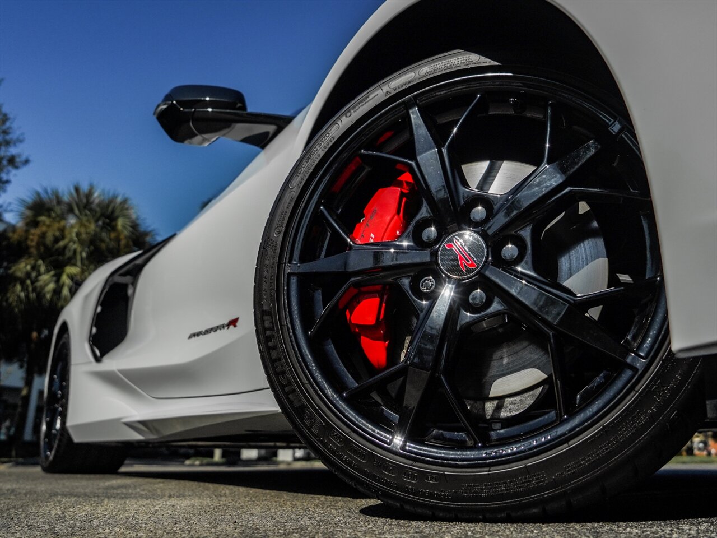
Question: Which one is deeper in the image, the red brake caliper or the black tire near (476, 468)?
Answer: the red brake caliper

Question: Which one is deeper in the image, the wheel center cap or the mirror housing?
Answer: the mirror housing

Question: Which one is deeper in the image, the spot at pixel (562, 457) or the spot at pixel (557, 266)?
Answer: the spot at pixel (557, 266)

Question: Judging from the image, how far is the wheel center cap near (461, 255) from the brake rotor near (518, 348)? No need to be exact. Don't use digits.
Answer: seventeen centimetres

